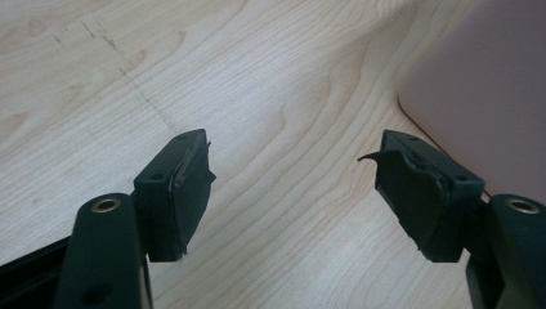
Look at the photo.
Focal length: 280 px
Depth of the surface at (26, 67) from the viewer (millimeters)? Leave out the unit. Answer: 181
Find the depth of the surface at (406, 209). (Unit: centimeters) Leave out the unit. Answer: 8.9
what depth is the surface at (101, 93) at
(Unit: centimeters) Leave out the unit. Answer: 18.4
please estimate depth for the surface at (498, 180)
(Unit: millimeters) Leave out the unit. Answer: 189
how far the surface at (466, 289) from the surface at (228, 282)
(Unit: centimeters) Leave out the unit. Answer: 15.2
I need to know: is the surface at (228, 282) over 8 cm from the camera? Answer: Yep
